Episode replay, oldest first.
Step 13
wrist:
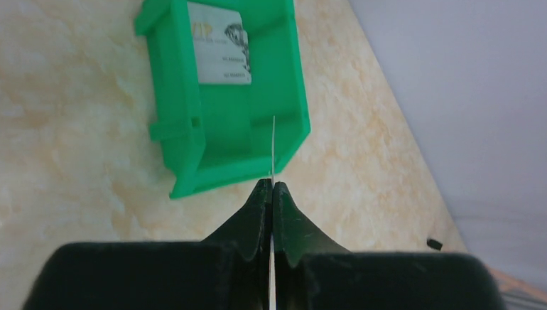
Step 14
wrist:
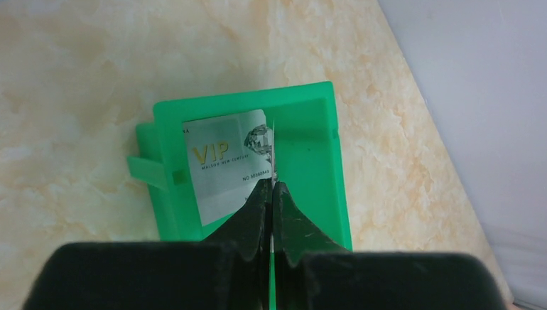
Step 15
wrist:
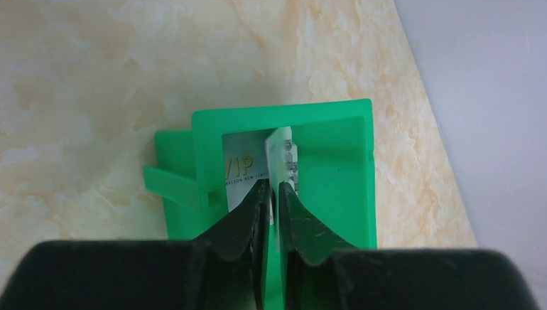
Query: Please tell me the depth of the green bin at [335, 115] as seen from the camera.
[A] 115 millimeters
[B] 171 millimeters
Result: [B]
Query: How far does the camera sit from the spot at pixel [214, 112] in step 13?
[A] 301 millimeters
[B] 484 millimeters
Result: [A]
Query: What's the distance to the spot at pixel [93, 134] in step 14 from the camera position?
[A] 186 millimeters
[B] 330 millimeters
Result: [A]
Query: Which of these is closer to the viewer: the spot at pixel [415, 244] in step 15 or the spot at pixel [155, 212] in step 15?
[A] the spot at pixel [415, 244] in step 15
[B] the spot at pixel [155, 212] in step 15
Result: [B]
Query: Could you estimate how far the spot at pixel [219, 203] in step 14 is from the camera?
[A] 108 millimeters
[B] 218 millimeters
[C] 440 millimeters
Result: [B]
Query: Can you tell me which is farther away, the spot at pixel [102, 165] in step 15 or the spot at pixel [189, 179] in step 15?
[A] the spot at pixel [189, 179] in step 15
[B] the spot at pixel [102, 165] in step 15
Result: [B]
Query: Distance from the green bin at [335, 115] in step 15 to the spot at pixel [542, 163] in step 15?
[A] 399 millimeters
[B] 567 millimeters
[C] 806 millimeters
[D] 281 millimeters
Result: [A]
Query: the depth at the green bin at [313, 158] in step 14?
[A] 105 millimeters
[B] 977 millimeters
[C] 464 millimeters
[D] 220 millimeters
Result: [D]
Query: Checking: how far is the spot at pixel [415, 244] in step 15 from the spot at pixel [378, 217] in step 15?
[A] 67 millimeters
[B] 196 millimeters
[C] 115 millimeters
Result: [C]
